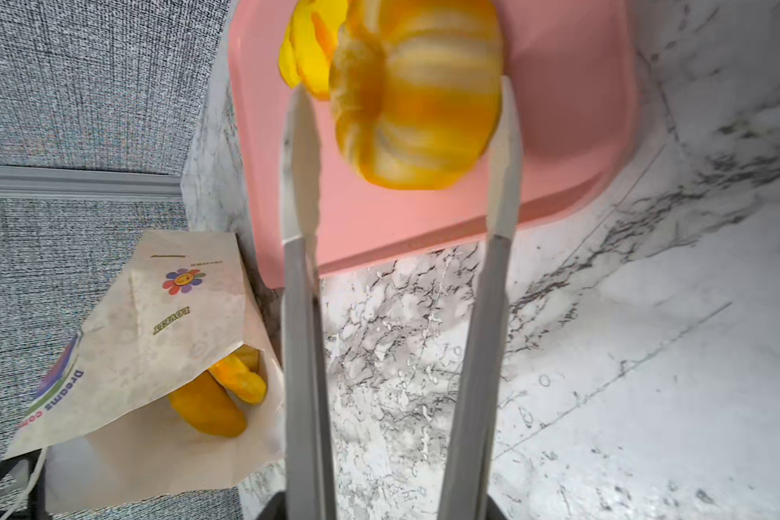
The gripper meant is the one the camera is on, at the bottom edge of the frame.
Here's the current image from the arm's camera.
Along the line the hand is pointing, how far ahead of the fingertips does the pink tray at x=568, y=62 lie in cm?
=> About 11.0 centimeters.
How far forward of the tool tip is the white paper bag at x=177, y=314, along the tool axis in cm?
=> Still 24.5 centimeters.
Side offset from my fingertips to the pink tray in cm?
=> Best guess: 7.6 centimeters right.
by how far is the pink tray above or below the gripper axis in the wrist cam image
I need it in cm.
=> Jog 10.2 centimeters up.
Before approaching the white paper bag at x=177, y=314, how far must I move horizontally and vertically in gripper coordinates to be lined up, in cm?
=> It's 18.9 centimeters left and 7.5 centimeters down.
